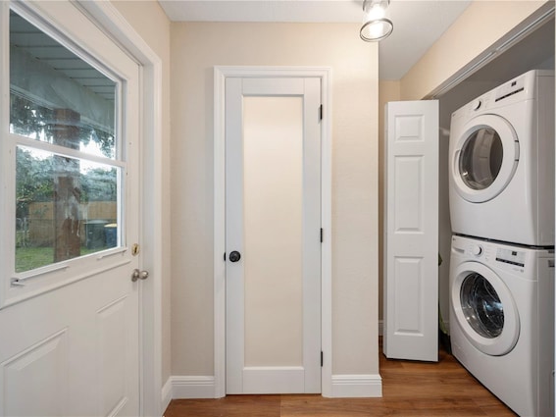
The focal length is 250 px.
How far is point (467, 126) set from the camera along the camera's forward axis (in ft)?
5.62

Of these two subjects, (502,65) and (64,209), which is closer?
(64,209)

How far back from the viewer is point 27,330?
0.83 meters

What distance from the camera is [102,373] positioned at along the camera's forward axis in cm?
116

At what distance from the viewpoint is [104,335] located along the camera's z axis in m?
1.17

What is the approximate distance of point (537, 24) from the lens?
1.14 metres

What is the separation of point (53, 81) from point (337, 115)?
4.51ft

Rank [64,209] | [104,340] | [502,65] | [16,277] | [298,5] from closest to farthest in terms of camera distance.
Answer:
[16,277] < [64,209] < [104,340] < [298,5] < [502,65]

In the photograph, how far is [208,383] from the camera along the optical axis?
165 centimetres

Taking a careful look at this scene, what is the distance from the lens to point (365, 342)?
1.61 metres

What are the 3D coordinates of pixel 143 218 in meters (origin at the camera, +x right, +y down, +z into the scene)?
(-0.75, 0.06, 1.45)

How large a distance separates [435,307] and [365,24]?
1998 millimetres

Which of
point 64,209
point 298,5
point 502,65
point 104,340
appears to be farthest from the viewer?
point 502,65

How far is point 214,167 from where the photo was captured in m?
1.64

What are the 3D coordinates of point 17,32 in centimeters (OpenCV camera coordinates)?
(-79, -53, 81)

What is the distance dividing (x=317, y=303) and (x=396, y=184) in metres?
1.10

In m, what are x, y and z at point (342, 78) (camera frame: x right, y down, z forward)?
(0.43, -0.84, 1.61)

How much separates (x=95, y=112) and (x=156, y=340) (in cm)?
122

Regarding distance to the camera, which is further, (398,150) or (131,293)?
(398,150)

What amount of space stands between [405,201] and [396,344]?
1155 millimetres

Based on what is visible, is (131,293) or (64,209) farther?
(131,293)

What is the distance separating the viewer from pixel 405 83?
2.35m

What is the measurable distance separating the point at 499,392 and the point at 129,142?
2622 mm
